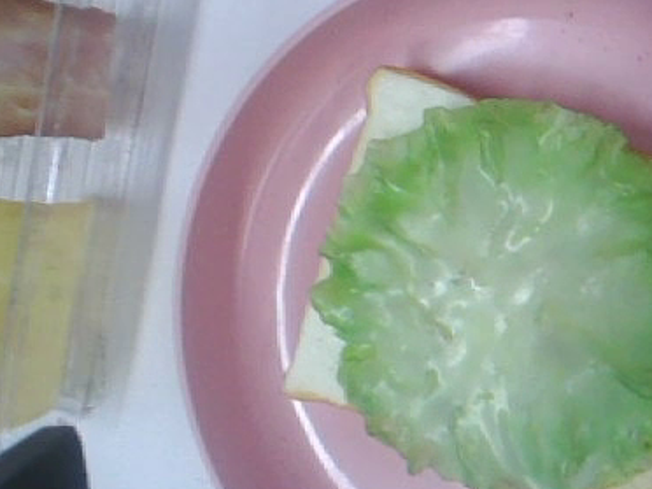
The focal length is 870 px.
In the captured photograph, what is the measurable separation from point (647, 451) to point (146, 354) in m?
0.201

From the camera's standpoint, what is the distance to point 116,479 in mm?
358

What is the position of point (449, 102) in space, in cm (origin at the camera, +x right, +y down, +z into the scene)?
(3.5, -4.0, 24.6)

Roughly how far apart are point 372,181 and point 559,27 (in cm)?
7.2

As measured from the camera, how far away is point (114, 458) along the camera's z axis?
35.8 cm

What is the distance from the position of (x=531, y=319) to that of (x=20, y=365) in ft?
0.562

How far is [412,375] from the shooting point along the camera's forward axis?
25.0 cm

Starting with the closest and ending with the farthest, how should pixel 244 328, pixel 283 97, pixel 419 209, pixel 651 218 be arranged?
pixel 651 218 < pixel 419 209 < pixel 283 97 < pixel 244 328

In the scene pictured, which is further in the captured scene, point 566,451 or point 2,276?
point 2,276

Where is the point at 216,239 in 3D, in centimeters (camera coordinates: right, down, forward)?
(-3.5, -0.2, 29.1)

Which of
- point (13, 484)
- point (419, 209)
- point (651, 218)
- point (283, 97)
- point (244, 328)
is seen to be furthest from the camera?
point (244, 328)

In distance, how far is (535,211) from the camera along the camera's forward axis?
0.762 feet

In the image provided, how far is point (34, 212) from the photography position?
0.948ft

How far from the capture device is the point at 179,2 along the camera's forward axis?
32.3cm

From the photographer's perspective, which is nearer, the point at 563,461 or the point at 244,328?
the point at 563,461

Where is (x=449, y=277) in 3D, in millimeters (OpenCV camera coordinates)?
(35, 9, 244)

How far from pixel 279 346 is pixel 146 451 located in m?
0.083

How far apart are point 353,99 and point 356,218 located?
0.046 m

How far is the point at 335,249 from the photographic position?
259mm

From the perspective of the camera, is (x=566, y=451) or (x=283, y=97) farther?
(x=283, y=97)

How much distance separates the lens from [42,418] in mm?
334

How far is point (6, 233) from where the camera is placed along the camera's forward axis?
0.931 ft

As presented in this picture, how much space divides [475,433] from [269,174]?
10.9 centimetres
